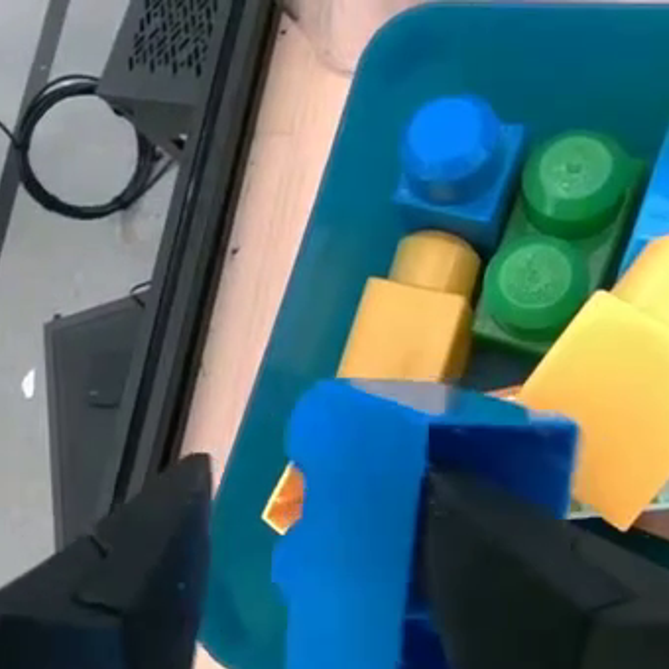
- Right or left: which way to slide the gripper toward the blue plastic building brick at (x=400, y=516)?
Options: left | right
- right
